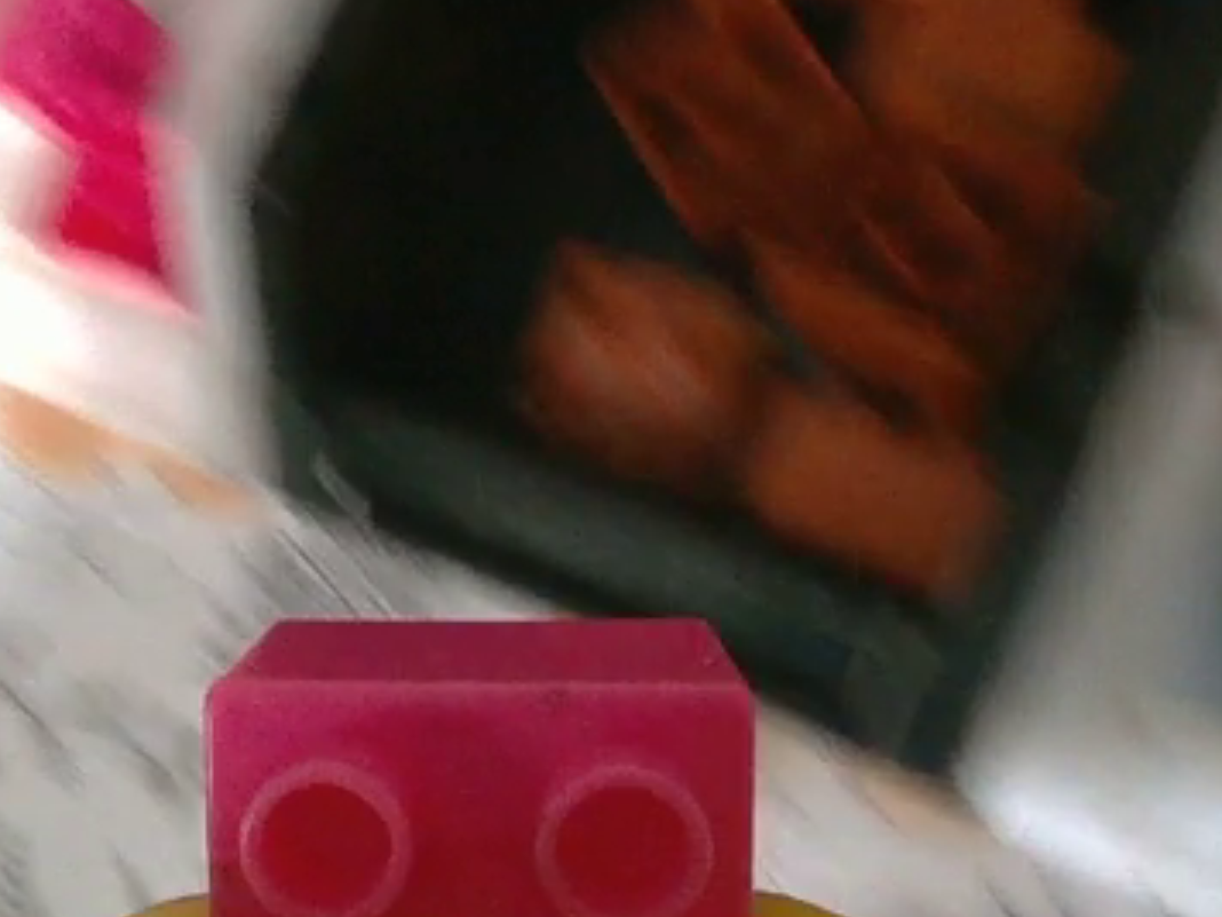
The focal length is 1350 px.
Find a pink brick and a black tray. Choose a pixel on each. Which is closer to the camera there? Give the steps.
Pink brick: pixel (482, 825), depth ≈ 7.6 cm
Black tray: pixel (451, 145), depth ≈ 21.6 cm
Comparison: 7.6 < 21.6
Closer to the camera: pink brick
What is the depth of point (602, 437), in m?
0.219
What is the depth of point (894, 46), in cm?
20.5
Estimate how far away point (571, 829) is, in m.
0.075
